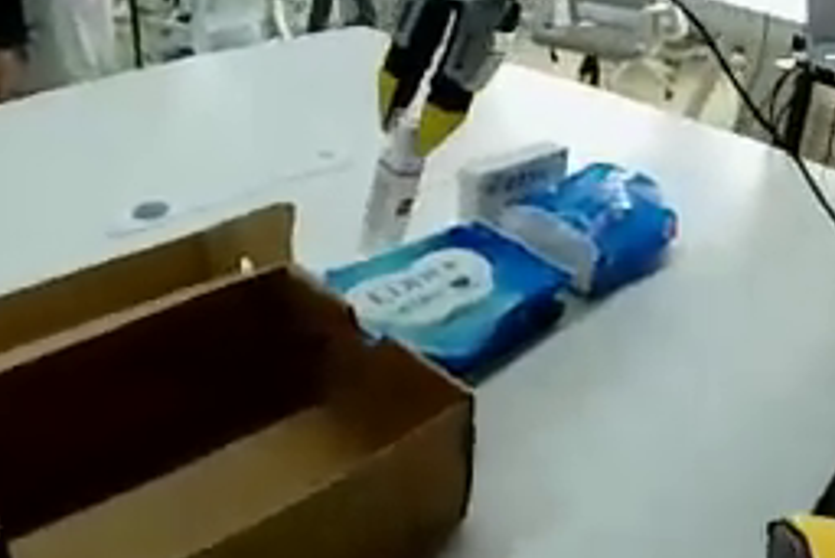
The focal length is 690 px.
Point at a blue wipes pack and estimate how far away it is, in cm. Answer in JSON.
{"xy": [468, 298], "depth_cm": 45.6}
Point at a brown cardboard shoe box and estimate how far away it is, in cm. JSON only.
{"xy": [177, 422], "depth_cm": 37.0}
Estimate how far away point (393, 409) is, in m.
0.351
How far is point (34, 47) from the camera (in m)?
2.711
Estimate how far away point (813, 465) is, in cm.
34.7
